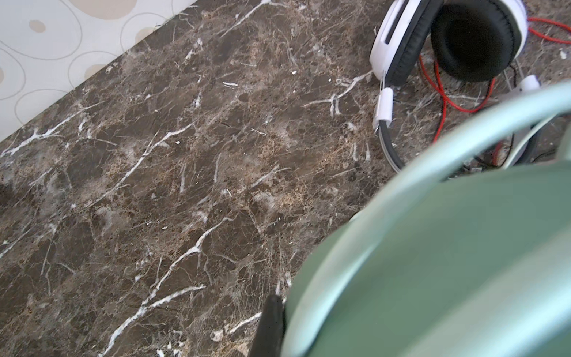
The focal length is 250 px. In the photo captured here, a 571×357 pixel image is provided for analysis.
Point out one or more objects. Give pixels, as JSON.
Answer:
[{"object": "band", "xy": [386, 145]}]

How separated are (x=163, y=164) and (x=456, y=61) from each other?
1.410 feet

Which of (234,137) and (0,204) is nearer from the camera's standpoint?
(234,137)

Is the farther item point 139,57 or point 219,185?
point 139,57

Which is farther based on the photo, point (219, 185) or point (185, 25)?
point (185, 25)

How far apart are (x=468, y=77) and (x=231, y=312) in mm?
404

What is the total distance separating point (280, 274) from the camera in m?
0.311

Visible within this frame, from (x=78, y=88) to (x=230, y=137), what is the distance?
0.319 m

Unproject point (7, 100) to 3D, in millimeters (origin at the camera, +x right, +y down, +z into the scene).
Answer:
(-468, -124, 413)

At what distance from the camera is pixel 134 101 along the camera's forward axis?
416mm

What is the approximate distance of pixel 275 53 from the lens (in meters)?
0.388

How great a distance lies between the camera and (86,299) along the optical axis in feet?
1.151

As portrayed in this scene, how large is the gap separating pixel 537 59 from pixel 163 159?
0.537 metres

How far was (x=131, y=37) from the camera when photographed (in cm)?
44.2

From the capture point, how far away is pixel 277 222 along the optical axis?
32.6 cm

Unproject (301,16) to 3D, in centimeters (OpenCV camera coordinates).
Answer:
(2.6, -25.0, 39.5)

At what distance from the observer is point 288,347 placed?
0.065 metres

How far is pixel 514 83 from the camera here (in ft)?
1.020
